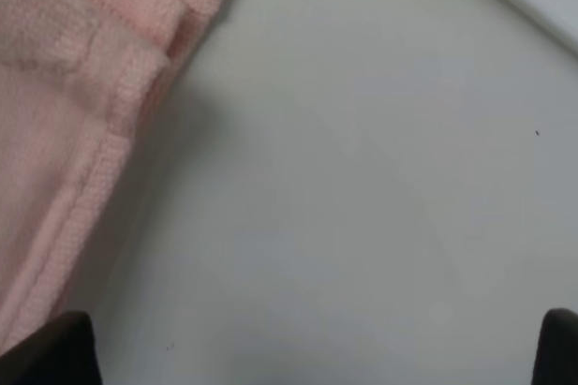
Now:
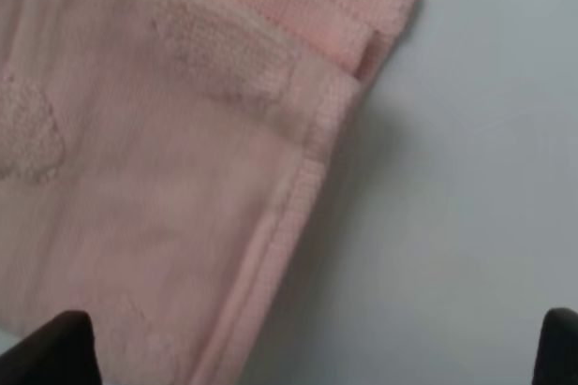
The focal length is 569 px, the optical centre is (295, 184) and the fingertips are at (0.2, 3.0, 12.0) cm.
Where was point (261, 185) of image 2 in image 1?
[58, 157]
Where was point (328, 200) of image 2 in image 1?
[140, 184]
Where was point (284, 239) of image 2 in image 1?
[82, 216]
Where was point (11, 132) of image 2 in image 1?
out of view
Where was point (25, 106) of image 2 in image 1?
out of view
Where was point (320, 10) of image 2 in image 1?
out of view
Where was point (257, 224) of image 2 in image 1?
[52, 199]
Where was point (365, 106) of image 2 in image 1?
[180, 85]
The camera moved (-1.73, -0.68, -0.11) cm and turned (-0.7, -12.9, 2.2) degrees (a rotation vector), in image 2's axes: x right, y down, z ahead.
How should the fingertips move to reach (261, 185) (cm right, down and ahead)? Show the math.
Match in image 1: (58, 157)
Lens distortion: small
Corrected for the turn = (58, 157) rotated by (0.7, 12.9, -2.2) degrees = (197, 158)
Disparity in x = 197 - 261 = -64 px
Pixels from centre = 197 - 295 = -98 px
Depth = (focal length × move right - pixels from centre × move ahead) / disparity = (569 × (-1.73) - (-98) × (-0.11)) / (-64) = (-984.37 - 10.78) / (-64) = -995.15 / (-64) = 15.5 cm
Right of the camera = (x - centre x) × depth / focal length = (261 - 295) × 15.5 / 569 = -0.9 cm
Down from the camera = (y - centre y) × depth / focal length = (185 - 184) × 15.5 / 569 = 0.0 cm
Offset = (right, down, depth) - fingertips = (-0.9, 0.0, 15.5) - (0.2, 3.0, 12.0) = (-1.1, -3.0, 3.5) cm
Between the fingers? no
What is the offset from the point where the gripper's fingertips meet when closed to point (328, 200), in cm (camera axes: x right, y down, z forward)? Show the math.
Match in image 1: (140, 184)
Lens distortion: small
Corrected for the turn = (140, 184) rotated by (0.7, 12.9, -2.2) degrees = (272, 180)
Disparity in x = 272 - 328 = -56 px
Pixels from centre = 272 - 295 = -23 px
Depth = (focal length × move right - pixels from centre × move ahead) / disparity = (569 × (-1.73) - (-23) × (-0.11)) / (-56) = (-984.37 - 2.53) / (-56) = -986.9 / (-56) = 17.6 cm
Right of the camera = (x - centre x) × depth / focal length = (328 - 295) × 17.6 / 569 = 1.0 cm
Down from the camera = (y - centre y) × depth / focal length = (200 - 184) × 17.6 / 569 = 0.5 cm
Offset = (right, down, depth) - fingertips = (1.0, 0.5, 17.6) - (0.2, 3.0, 12.0) = (0.8, -2.5, 5.6) cm
Between the fingers? no
